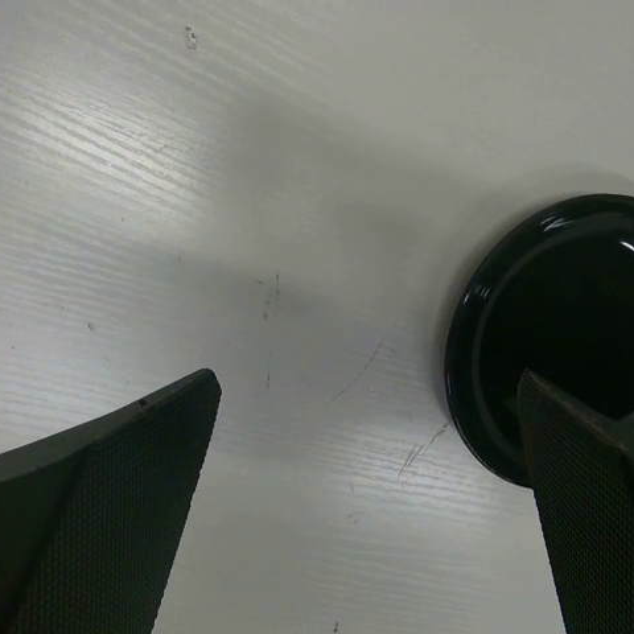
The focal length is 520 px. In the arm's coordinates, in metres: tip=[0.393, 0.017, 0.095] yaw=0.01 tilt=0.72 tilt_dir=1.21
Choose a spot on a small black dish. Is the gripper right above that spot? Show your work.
Small black dish: pixel (592, 297)
Going straight down, the gripper lands at: (317, 320)
Error right in the picture ≈ 0.131 m
Error up in the picture ≈ 0.006 m
Picture right, in the arm's axes = (cos(yaw), sin(yaw)) = (cos(0.01), sin(0.01)) = (1.000, 0.010)
Picture up, in the arm's axes = (-sin(yaw), cos(yaw)) = (-0.010, 1.000)
Move = error right * picture right + error up * picture up = 0.131 * (1.000, 0.010) + 0.006 * (-0.010, 1.000) = (0.131, 0.007) m
Goal = tip + move = (0.393, 0.017) + (0.131, 0.007) = (0.524, 0.024) m
Distance to move = sqrt(0.131^2 + 0.007^2) = 0.131 m
Lined up (within 0.02 m)? 0.131 >= 0.02, so no
